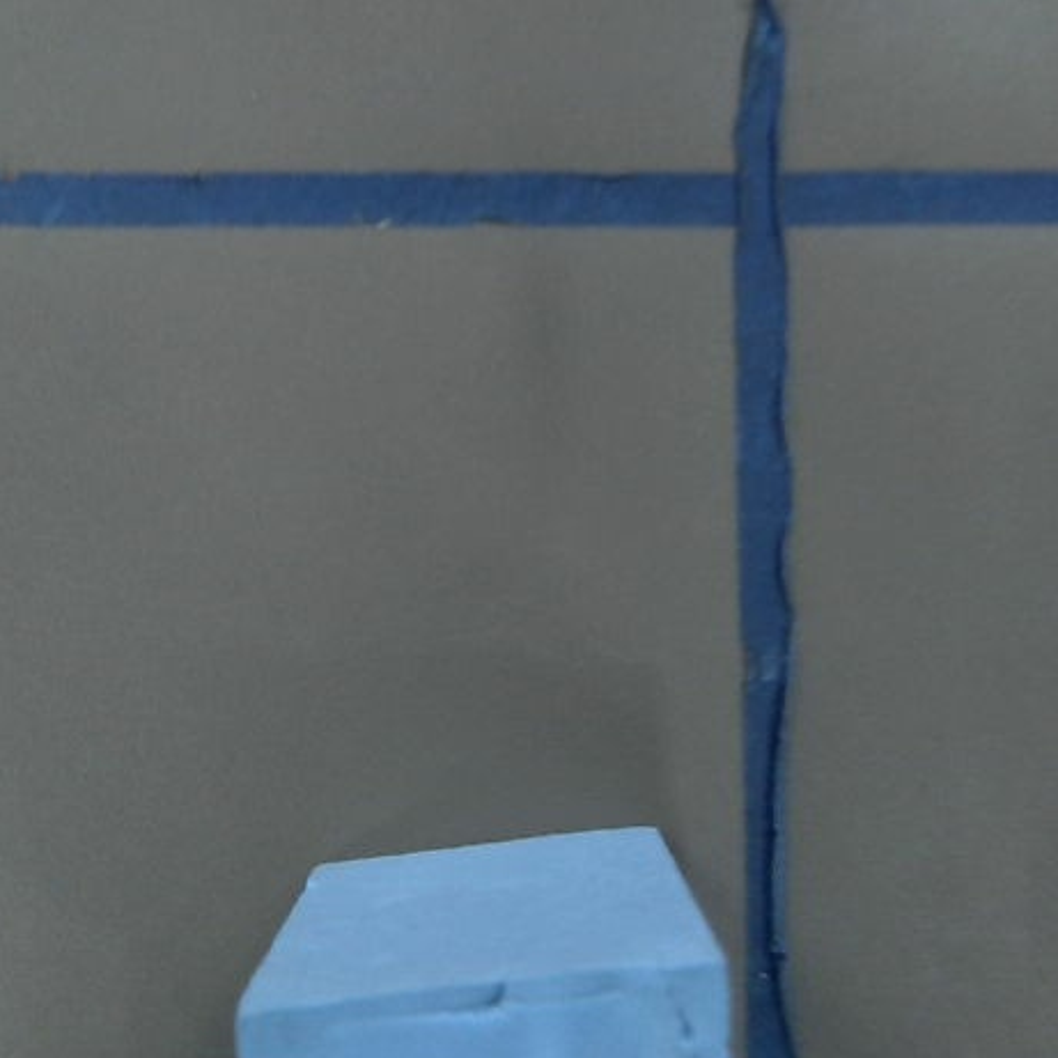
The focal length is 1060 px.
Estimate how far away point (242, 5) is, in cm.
18.3
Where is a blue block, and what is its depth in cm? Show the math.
Pixel: (545, 948)
Opposite edges: (274, 945), (717, 945)
Size in pixels = 717 - 274 = 443 px
Physical size ≈ 6.0 cm
Distance = focal length × physical size / size in pixels = 1060 × 6.0 / 443 = 14.4 cm
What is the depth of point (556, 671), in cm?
17.9
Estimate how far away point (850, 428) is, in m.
0.176
